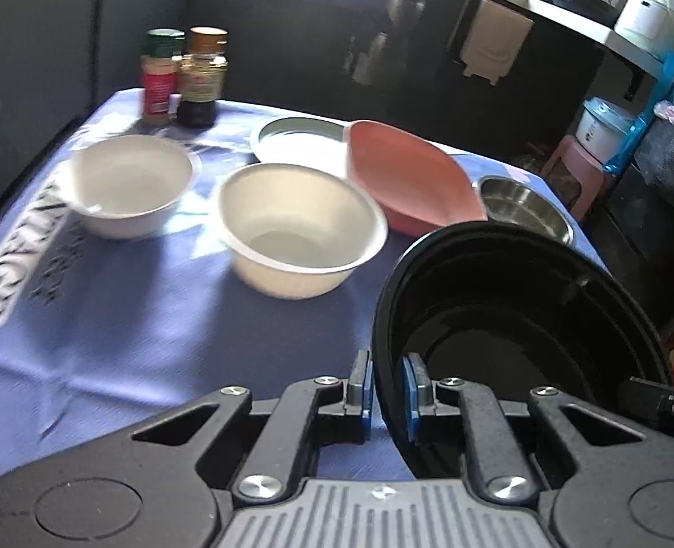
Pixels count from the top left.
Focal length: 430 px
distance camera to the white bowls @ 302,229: 0.329 meters
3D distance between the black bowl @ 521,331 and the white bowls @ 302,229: 0.182 meters
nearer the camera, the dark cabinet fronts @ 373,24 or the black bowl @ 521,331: the black bowl
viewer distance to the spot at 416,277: 0.186 meters
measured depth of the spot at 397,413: 0.127 meters
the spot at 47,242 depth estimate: 0.257 meters
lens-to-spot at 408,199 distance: 0.407 meters
